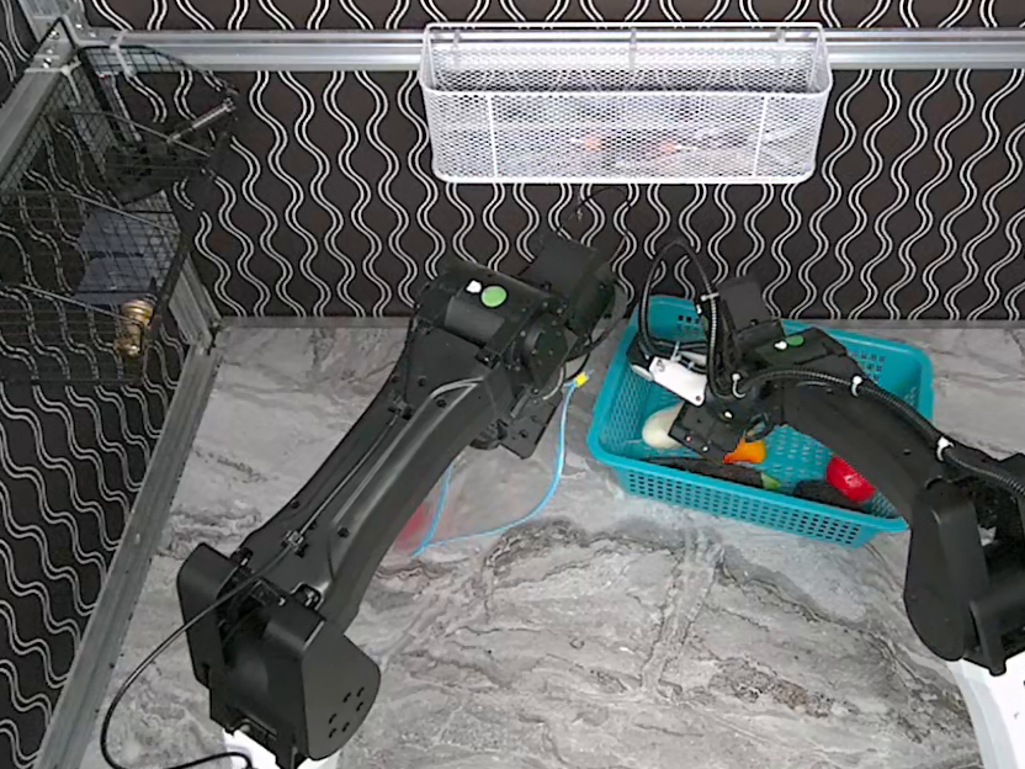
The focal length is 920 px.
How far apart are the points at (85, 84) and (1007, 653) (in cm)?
99.2
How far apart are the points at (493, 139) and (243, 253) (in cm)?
46.0
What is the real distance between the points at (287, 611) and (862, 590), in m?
0.681
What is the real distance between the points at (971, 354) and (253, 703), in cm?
100.1
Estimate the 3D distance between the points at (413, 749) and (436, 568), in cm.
19.6
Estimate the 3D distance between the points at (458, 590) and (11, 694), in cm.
43.3
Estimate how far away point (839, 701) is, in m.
0.910
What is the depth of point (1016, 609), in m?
0.627
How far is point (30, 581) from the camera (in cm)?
89.7
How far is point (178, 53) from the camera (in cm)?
94.1
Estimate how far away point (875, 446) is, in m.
0.675
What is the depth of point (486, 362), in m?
0.547
